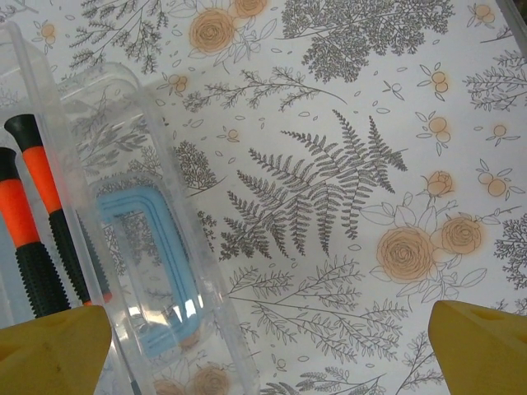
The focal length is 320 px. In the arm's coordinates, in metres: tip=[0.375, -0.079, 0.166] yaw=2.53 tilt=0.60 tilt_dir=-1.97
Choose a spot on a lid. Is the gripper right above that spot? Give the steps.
Lid: pixel (115, 107)
Going straight down, the gripper lands at: (296, 272)
Gap right in the image ≈ -0.151 m
Gap up in the image ≈ 0.141 m
Image right, in the arm's axes = (cos(yaw), sin(yaw)) = (cos(2.53), sin(2.53)) = (-0.819, 0.574)
Image up, in the arm's axes = (-sin(yaw), cos(yaw)) = (-0.574, -0.819)
Move = gap right × image right + gap up × image up = -0.151 × (-0.819, 0.574) + 0.141 × (-0.574, -0.819) = (0.043, -0.202) m
New position = tip + move = (0.375, -0.079) + (0.043, -0.202) = (0.418, -0.281) m
Distance to move = √(0.043² + (-0.202)²) = 0.207 m
Lined up (within 0.02 m)? 0.207 ≥ 0.02, so no
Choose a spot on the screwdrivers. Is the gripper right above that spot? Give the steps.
Screwdrivers: pixel (16, 213)
Going straight down, the gripper lands at: (296, 272)
Gap right in the image ≈ -0.120 m
Gap up in the image ≈ 0.038 m
Image right, in the arm's axes = (cos(yaw), sin(yaw)) = (cos(2.53), sin(2.53)) = (-0.819, 0.574)
Image up, in the arm's axes = (-sin(yaw), cos(yaw)) = (-0.574, -0.819)
Move = gap right × image right + gap up × image up = -0.120 × (-0.819, 0.574) + 0.038 × (-0.574, -0.819) = (0.076, -0.100) m
New position = tip + move = (0.375, -0.079) + (0.076, -0.100) = (0.451, -0.179) m
Distance to move = √(0.076² + (-0.100)²) = 0.126 m
Lined up (within 0.02 m)? 0.126 ≥ 0.02, so no
